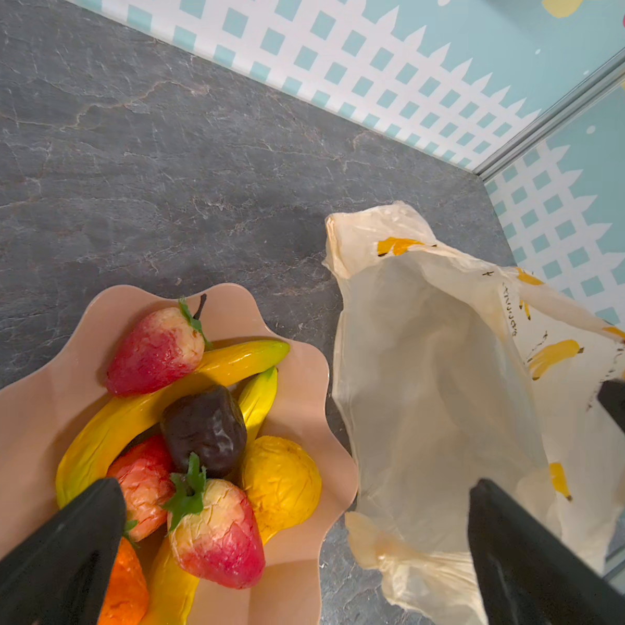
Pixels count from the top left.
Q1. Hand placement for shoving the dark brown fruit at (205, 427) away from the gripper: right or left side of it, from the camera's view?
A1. right

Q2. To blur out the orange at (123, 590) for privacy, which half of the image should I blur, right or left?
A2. left

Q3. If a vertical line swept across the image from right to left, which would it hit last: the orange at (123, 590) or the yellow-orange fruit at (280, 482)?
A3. the orange

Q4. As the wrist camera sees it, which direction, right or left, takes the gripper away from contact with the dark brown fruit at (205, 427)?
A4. right

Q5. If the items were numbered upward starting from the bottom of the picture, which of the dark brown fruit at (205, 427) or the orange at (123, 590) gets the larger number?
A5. the dark brown fruit

